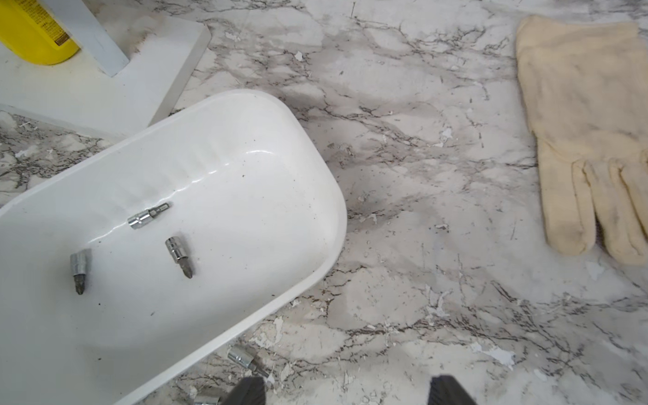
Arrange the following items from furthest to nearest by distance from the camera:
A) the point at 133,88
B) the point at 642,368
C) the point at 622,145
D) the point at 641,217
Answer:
the point at 133,88 → the point at 622,145 → the point at 641,217 → the point at 642,368

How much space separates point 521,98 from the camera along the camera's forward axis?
0.313 meters

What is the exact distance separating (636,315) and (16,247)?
0.479 m

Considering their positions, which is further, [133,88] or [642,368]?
[133,88]

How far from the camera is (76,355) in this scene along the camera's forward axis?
250 mm

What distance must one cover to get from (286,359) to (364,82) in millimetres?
261

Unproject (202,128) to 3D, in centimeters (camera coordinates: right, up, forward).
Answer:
(-10.0, 5.6, 26.5)

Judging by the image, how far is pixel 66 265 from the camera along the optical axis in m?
0.278

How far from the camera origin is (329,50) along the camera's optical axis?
1.163 feet

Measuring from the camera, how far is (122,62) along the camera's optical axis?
0.339 meters

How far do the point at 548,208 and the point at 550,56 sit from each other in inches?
6.30

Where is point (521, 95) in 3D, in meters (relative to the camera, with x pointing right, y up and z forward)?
(0.203, 0.101, 0.313)

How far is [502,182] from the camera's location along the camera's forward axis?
0.914ft

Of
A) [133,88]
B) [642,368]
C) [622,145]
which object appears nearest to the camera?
[642,368]

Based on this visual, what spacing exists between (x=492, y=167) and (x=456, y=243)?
8.1cm

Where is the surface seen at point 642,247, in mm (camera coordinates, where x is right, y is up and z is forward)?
(257, -34, 236)

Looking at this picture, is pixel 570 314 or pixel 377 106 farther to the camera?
pixel 377 106

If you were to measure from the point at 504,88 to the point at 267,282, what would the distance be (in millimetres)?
296

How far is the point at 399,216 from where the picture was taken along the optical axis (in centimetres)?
27.4

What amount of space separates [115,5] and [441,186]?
41.1 cm

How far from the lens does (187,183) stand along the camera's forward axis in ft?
0.974

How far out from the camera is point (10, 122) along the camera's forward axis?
344mm

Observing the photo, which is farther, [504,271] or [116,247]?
[116,247]
